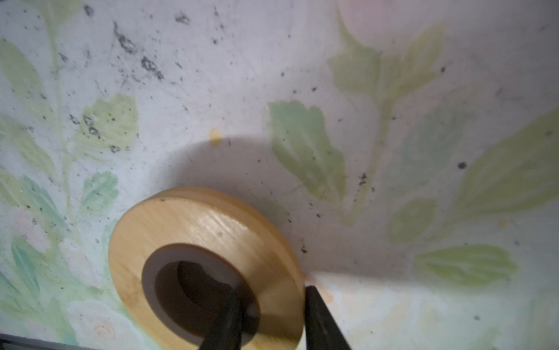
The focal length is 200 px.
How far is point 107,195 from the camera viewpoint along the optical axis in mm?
129

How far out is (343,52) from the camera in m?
0.08

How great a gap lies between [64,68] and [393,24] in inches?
6.40

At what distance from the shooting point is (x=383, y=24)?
7.2cm

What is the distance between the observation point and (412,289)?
0.333ft

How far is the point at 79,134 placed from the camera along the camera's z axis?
0.390 feet

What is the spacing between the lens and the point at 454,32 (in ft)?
0.23

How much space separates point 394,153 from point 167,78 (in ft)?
0.36

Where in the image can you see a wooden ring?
(196,221)

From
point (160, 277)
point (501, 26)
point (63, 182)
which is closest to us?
point (501, 26)

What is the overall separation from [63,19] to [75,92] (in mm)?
32

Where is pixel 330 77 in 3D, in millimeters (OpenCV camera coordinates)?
(23, -42, 81)

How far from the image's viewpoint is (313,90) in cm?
8.4

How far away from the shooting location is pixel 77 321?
0.620ft

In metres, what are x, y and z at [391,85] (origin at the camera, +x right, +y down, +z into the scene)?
(0.046, -0.037, 0.077)

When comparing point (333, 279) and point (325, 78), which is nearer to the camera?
point (325, 78)

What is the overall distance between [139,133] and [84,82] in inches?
1.51

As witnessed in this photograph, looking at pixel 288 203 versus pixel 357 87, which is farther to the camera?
pixel 288 203
